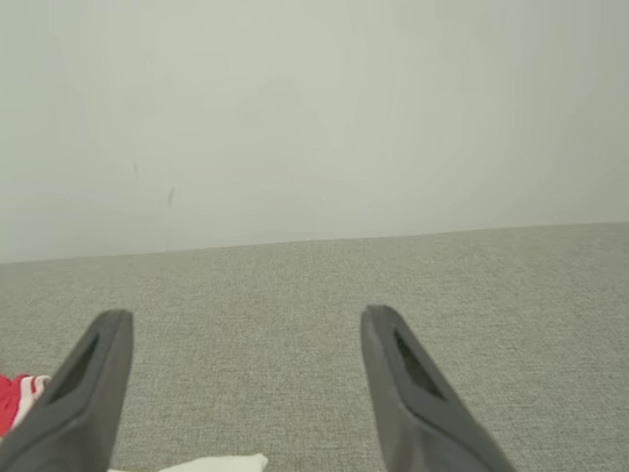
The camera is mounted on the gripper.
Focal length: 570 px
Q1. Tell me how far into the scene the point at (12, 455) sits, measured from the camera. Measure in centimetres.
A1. The point at (12, 455) lies at roughly 7.0 cm from the camera.

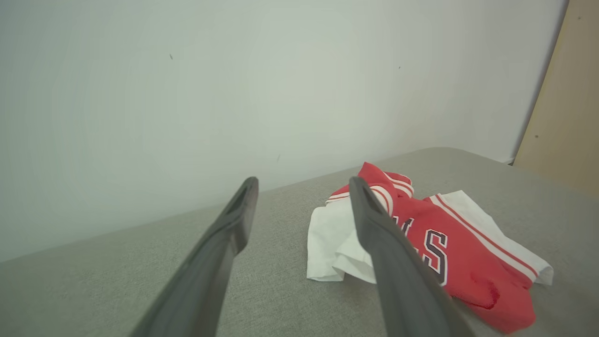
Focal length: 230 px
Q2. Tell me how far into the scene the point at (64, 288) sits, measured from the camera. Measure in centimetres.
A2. The point at (64, 288) lies at roughly 23.9 cm from the camera.

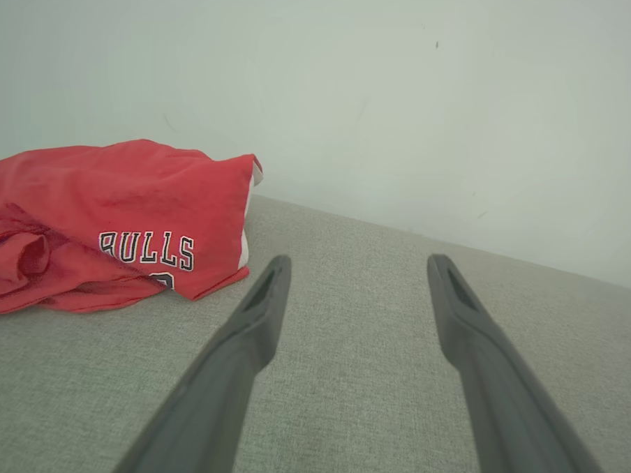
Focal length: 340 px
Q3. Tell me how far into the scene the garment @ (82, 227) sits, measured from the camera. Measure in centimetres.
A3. The garment @ (82, 227) lies at roughly 24.4 cm from the camera.

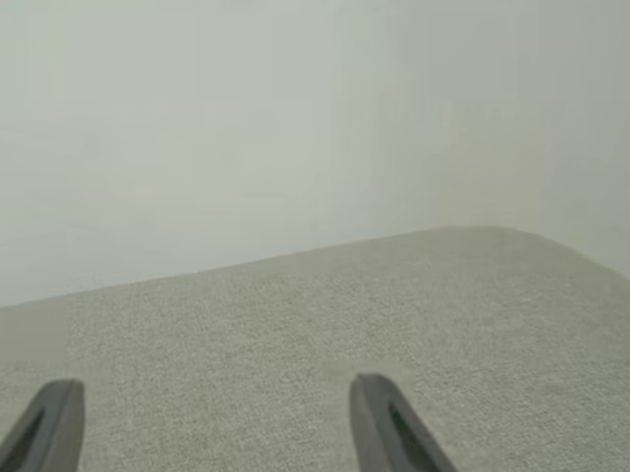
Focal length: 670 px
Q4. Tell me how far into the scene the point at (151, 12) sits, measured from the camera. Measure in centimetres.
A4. The point at (151, 12) lies at roughly 56.2 cm from the camera.

